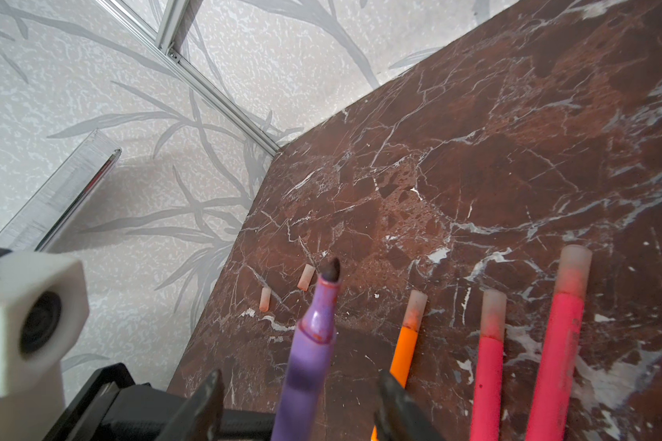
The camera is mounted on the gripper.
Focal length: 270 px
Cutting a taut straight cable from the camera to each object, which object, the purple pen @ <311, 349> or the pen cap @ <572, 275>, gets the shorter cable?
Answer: the purple pen
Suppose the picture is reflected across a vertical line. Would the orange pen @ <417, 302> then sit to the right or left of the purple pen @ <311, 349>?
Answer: left
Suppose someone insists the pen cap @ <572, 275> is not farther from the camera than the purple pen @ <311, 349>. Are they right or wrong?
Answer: wrong
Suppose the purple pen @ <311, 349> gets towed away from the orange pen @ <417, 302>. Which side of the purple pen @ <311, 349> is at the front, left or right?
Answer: left
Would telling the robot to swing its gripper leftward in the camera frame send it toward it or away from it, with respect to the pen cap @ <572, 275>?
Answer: away from it
